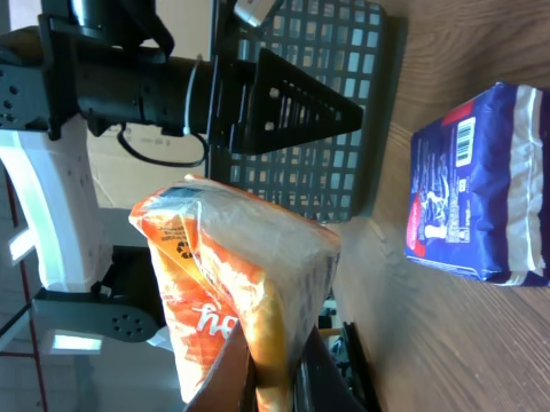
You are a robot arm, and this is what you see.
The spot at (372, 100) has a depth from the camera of 562 mm.
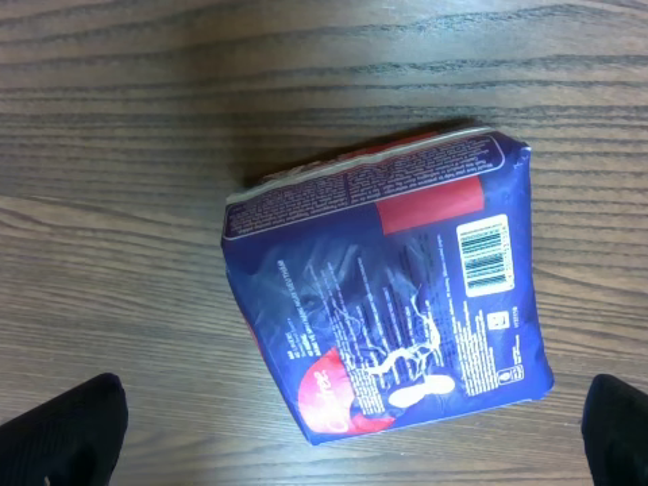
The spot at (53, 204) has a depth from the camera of 222 mm.
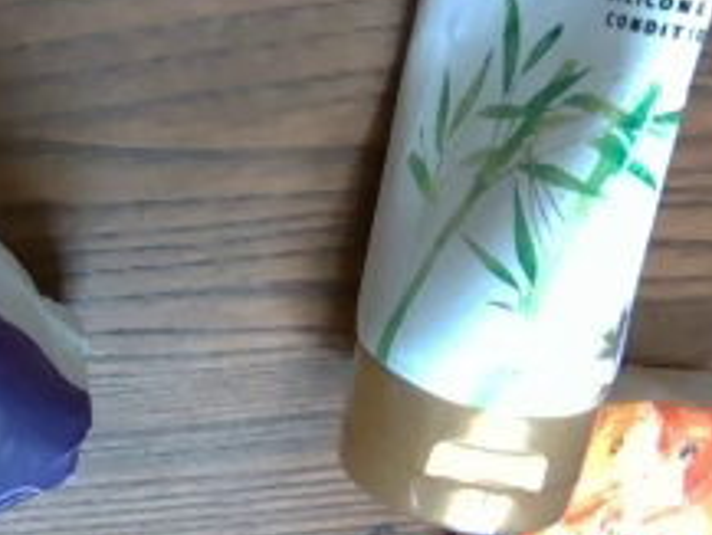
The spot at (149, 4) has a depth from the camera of 196 mm.
